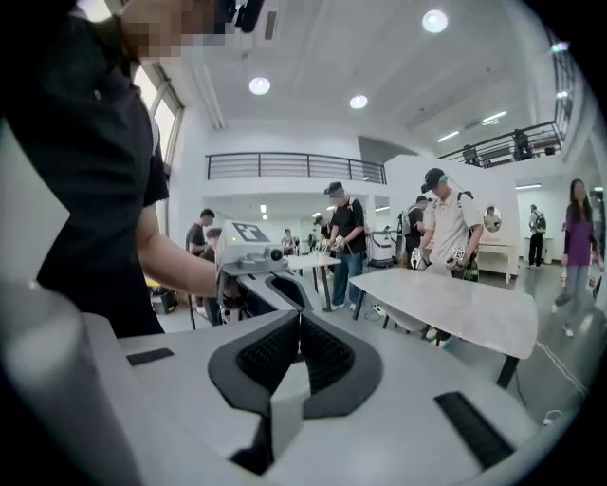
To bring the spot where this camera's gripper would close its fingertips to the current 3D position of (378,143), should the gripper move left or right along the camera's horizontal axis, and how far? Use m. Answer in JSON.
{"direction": "right", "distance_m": 3.520}

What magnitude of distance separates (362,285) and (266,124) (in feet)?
18.768

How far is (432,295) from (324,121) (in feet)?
20.511

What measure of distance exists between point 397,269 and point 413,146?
8.498m

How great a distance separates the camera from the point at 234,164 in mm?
4067

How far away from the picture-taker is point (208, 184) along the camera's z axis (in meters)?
3.715

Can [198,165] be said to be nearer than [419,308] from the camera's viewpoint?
No

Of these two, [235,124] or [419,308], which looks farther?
[235,124]

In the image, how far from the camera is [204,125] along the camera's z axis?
10.706 ft

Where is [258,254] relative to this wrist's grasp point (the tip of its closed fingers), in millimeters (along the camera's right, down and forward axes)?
(-65, -30, 114)

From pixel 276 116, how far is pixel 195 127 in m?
2.751

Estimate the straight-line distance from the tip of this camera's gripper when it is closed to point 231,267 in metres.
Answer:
0.124

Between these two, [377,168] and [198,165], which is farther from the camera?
[377,168]

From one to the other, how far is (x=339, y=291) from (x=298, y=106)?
619.5 cm

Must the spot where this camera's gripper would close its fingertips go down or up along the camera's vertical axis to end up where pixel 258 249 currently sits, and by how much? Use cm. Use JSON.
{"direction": "up", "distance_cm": 3.9}

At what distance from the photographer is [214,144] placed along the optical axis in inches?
151.01

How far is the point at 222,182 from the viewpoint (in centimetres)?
382.7

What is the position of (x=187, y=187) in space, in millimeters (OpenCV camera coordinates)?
(-2924, -1323, 2902)

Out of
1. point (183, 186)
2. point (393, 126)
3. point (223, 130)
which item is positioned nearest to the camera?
point (183, 186)

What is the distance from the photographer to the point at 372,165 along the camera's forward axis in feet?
17.237

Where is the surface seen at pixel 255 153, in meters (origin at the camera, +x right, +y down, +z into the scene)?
(-1.571, -2.842, 4.147)

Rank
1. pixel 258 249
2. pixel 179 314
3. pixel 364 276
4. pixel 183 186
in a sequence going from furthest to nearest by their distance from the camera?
pixel 183 186 > pixel 179 314 > pixel 364 276 > pixel 258 249

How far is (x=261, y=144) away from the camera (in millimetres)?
4195

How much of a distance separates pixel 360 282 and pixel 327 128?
5.947 metres

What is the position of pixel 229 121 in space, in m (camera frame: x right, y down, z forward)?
(-2.588, -4.188, 3.844)

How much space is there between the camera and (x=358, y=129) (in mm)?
4889

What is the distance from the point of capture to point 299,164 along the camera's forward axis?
178.90 inches
